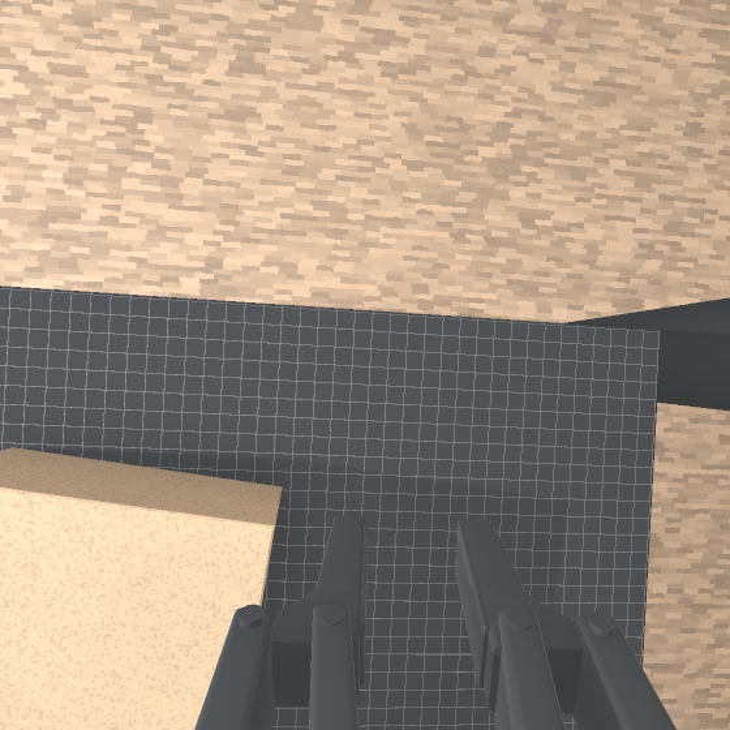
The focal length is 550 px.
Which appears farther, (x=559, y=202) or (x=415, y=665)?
(x=559, y=202)

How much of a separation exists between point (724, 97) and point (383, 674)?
3.863 ft

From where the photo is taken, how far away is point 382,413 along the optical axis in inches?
12.42

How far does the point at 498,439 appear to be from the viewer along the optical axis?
32.3cm

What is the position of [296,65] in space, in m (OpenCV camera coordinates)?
(-0.116, -0.509, 0.944)

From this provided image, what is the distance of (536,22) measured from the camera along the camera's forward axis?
0.989 meters

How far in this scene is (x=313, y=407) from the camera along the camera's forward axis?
0.311 metres

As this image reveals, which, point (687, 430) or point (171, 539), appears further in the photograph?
point (687, 430)

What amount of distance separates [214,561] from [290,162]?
0.832 metres

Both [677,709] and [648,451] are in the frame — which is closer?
[648,451]

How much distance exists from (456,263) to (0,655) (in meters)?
0.864

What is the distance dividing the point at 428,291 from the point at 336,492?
2.292 ft

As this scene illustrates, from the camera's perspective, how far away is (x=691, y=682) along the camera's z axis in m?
1.026

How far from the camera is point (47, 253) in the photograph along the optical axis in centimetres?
90.3

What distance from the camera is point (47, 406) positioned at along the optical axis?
296 millimetres

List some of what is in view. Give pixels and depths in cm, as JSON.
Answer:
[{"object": "box", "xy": [120, 588], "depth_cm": 22.8}]

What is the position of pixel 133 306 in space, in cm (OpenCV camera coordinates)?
(-12.5, -3.1, 30.1)

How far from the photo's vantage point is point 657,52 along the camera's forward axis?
1013 millimetres
